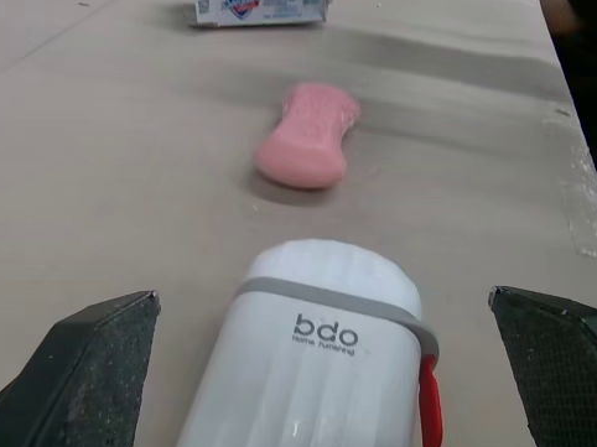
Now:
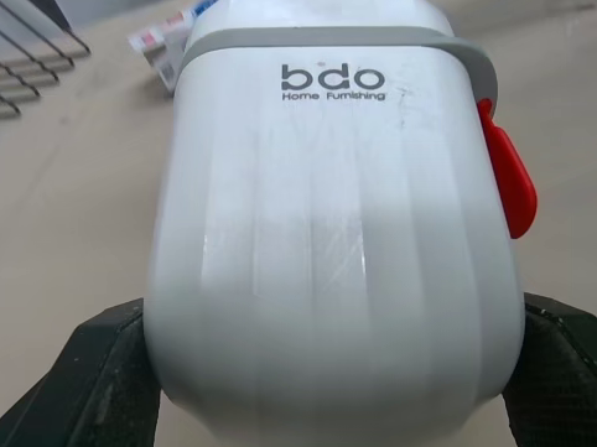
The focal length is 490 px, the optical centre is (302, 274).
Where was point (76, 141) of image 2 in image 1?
[91, 29]
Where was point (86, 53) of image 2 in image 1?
out of view
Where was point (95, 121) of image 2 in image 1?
[117, 20]
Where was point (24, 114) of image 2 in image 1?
out of view
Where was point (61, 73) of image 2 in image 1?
out of view
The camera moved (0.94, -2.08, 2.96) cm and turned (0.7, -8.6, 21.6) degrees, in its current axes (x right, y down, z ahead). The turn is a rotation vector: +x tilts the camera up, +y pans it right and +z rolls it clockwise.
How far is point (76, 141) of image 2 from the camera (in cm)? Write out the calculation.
Same point in image 1: (91, 29)
Lens distortion: small
Without the rotation = (91, 29) rotated by (-0.7, 8.6, -21.6) degrees = (105, 126)
Disparity in x = 105 - 76 = 29 px
Pixels from centre = 105 - 302 = -197 px
Depth = (focal length * move right - pixels from centre * move ahead) / disparity = (490 * 0.94 - (-197) * 2.96) / 29 = (460.6 - (-583.12)) / 29 = 1043.72 / 29 = 36.0 cm
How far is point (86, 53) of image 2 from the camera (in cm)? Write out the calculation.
Same point in image 1: out of view, so can't triangulate
Depth ~ 50.9 cm
